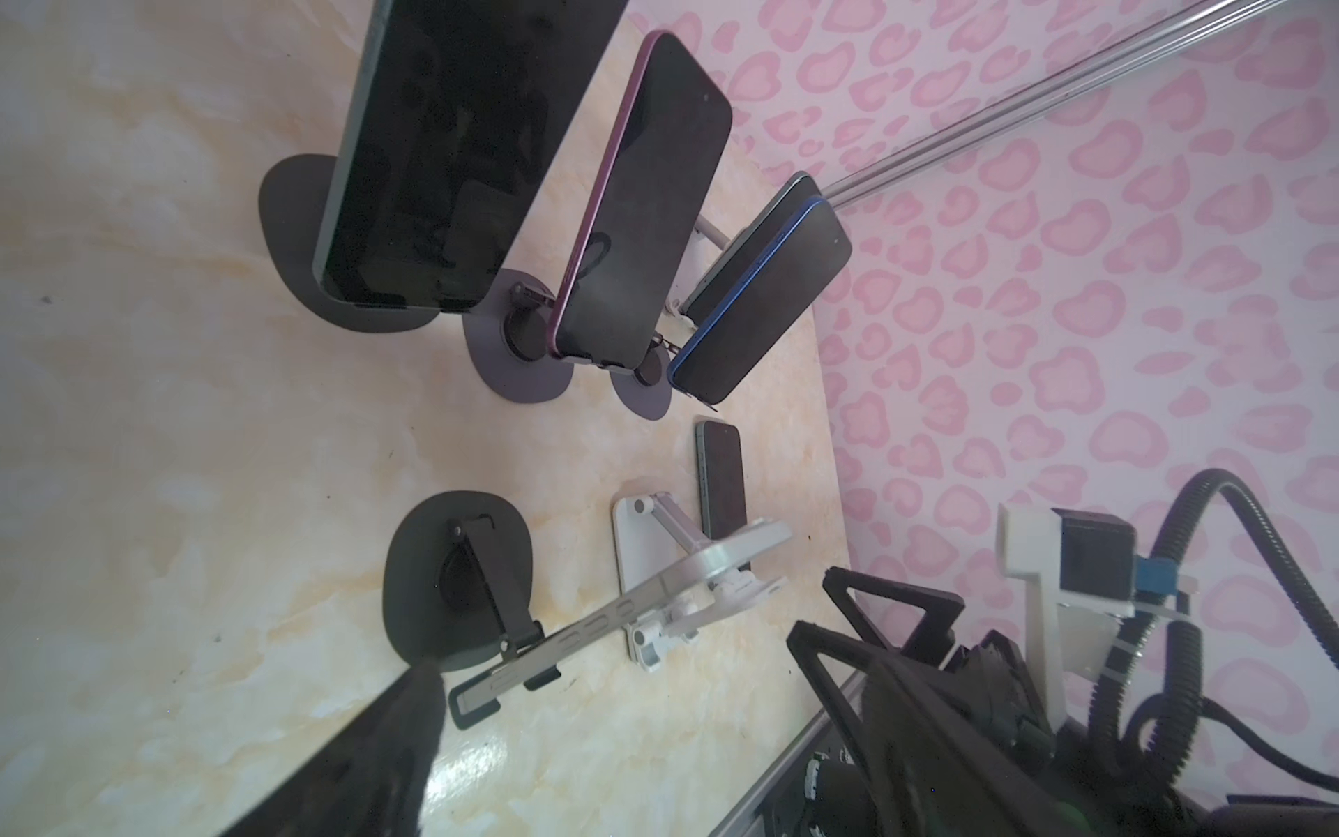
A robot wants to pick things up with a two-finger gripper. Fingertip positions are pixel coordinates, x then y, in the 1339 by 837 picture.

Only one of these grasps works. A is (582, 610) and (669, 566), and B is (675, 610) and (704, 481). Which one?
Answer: B

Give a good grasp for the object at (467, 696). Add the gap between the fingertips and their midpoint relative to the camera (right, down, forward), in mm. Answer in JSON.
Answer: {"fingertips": [[640, 762], [708, 486]], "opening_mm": 90, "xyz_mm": [9, 59, 161]}

